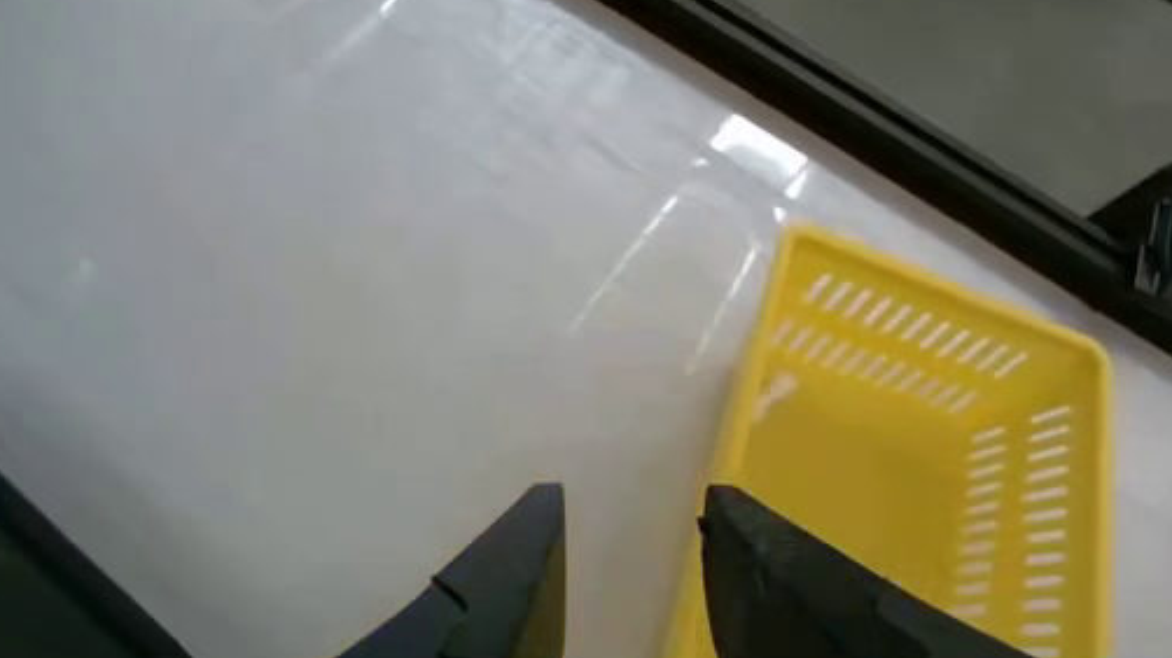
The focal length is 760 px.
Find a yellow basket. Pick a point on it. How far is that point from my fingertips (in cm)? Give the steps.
Where the fingertips would meet: at (653, 526), depth ≈ 10.9 cm
Yellow basket: at (918, 435), depth ≈ 27.3 cm
Ahead = object depth − fingertip depth = 27.3 − 10.9 = 16.4 cm
Right of the fingertips ≈ 11.2 cm
Down from the fingertips ≈ -0.5 cm
Total distance = √(ahead² + right² + down²) = √(16.4² + 11.2² + (-0.5)²) = 19.9 cm
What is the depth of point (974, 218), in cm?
31.8
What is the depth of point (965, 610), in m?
0.243
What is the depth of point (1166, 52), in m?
1.782
